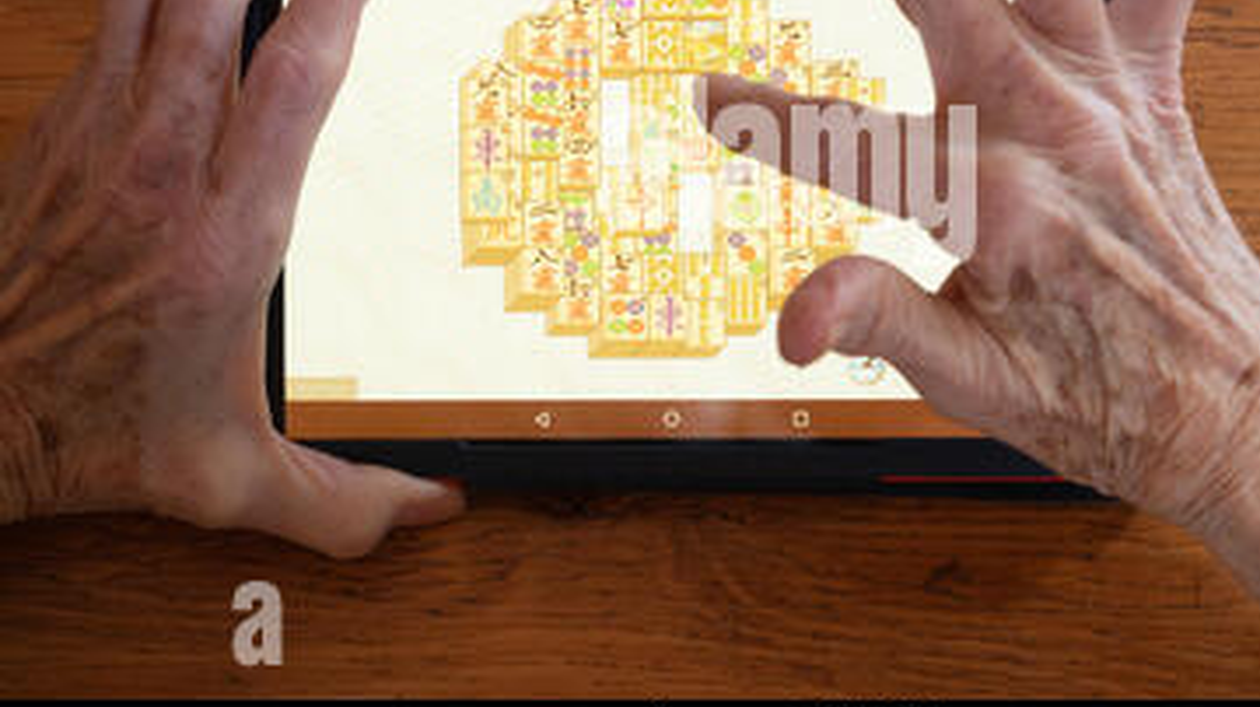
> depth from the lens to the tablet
Close to 34.2 cm.
